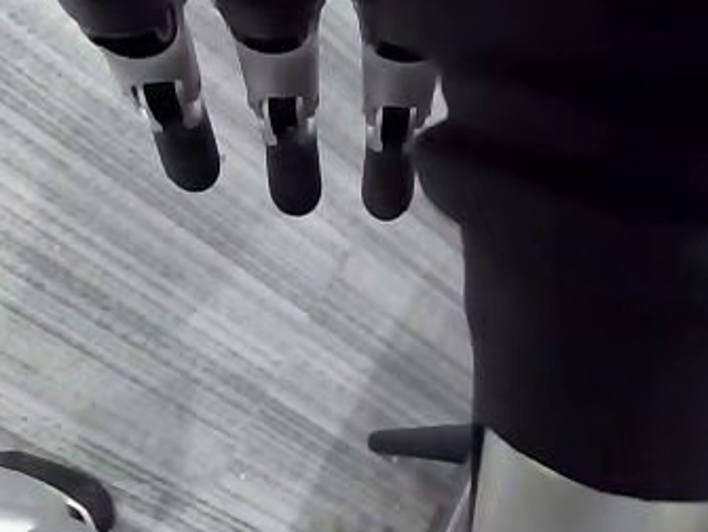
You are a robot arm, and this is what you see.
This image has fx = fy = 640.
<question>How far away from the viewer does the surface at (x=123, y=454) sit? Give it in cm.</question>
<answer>60.6 cm</answer>
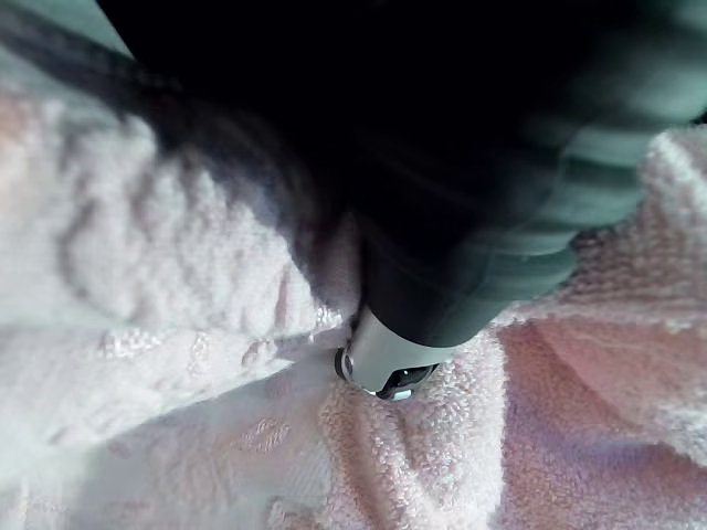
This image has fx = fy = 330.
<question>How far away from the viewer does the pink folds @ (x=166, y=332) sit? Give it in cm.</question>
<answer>8.1 cm</answer>
